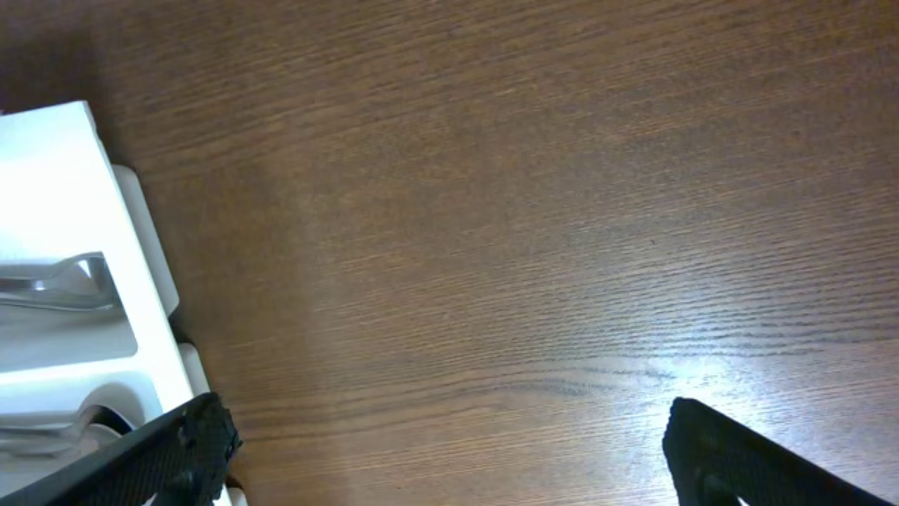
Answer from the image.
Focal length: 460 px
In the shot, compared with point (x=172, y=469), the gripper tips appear higher.
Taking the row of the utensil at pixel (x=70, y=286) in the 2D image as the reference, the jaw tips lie below it.
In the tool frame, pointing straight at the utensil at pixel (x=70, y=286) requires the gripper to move down.
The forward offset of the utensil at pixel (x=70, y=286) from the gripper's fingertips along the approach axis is 6 in.
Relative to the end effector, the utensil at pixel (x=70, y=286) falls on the left.
